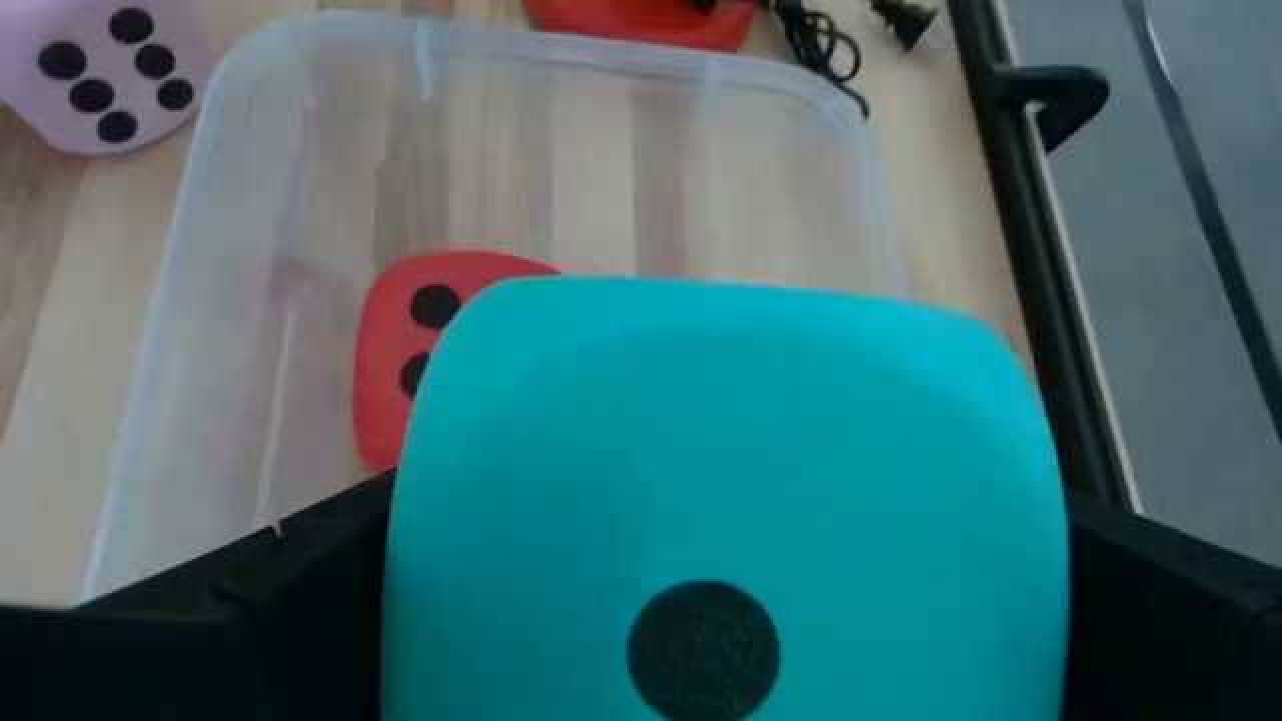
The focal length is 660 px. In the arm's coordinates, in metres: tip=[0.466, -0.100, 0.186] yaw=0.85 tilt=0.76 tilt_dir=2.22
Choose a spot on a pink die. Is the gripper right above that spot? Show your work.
Pink die: pixel (105, 59)
Going straight down, the gripper lands at: (706, 473)
Error right in the picture: about -0.211 m
Error up in the picture: about 0.191 m
Picture right, in the arm's axes = (cos(yaw), sin(yaw)) = (cos(0.85), sin(0.85)) = (0.660, 0.751)
Picture up, in the arm's axes = (-sin(yaw), cos(yaw)) = (-0.751, 0.660)
Move = error right * picture right + error up * picture up = -0.211 * (0.660, 0.751) + 0.191 * (-0.751, 0.660) = (-0.283, -0.032) m
Target = tip + move = (0.466, -0.100) + (-0.283, -0.032) = (0.183, -0.132) m
Distance to move = sqrt((-0.283)^2 + (-0.032)^2) = 0.285 m
Lined up (within 0.02 m)? 0.285 >= 0.02, so no
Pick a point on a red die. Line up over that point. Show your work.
Red die: pixel (421, 291)
Going straight down, the gripper lands at: (706, 473)
Error right in the picture: about -0.068 m
Error up in the picture: about 0.083 m
Picture right, in the arm's axes = (cos(yaw), sin(yaw)) = (cos(0.85), sin(0.85)) = (0.660, 0.751)
Picture up, in the arm's axes = (-sin(yaw), cos(yaw)) = (-0.751, 0.660)
Move = error right * picture right + error up * picture up = -0.068 * (0.660, 0.751) + 0.083 * (-0.751, 0.660) = (-0.107, 0.004) m
Target = tip + move = (0.466, -0.100) + (-0.107, 0.004) = (0.359, -0.096) m
Distance to move = sqrt((-0.107)^2 + 0.004^2) = 0.107 m
Lined up to begin with (within 0.02 m)? 0.107 >= 0.02, so no
